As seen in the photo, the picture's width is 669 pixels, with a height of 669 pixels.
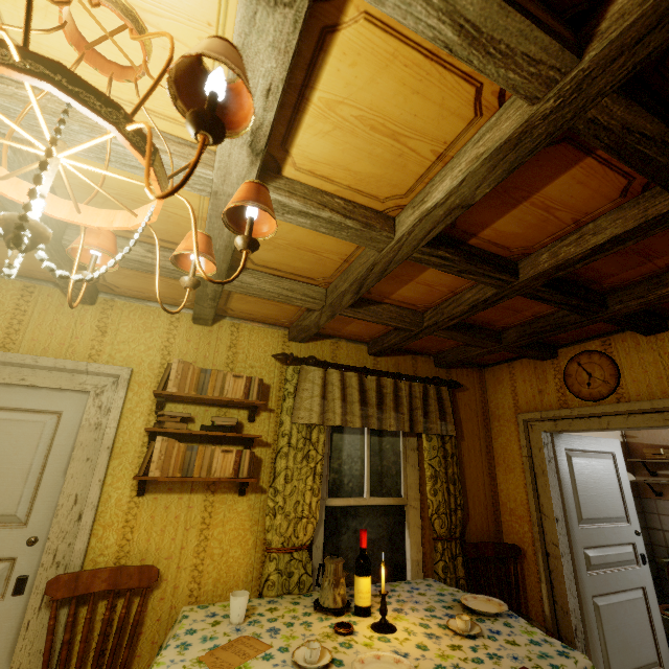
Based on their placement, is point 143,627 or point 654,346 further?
point 654,346

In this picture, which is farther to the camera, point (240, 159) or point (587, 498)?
point (587, 498)

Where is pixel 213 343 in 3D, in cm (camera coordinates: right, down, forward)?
(-102, 7, 282)

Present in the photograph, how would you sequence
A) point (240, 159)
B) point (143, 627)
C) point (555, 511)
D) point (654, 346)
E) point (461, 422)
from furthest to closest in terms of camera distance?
1. point (461, 422)
2. point (555, 511)
3. point (654, 346)
4. point (143, 627)
5. point (240, 159)

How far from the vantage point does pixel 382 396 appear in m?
3.11

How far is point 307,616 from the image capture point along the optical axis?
81.3 inches

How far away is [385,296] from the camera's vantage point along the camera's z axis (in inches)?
96.5

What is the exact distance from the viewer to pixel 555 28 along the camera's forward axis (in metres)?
0.84

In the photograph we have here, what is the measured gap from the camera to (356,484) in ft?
9.96

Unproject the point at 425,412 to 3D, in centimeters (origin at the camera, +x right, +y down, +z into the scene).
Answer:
(90, 77, 329)

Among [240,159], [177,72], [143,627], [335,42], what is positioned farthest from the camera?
[143,627]

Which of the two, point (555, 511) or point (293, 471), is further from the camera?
point (555, 511)

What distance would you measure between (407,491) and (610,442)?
2.39 metres

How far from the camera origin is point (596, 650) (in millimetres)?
2746

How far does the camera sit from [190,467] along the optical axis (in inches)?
89.7

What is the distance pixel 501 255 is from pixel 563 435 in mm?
2465

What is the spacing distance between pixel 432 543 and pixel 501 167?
126 inches

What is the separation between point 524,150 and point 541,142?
2.0 inches

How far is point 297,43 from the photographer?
863 mm

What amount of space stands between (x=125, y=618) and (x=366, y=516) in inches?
72.0

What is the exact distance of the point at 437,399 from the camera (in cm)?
336

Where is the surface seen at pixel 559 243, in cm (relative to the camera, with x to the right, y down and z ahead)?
(117, -48, 174)

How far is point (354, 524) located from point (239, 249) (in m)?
2.79
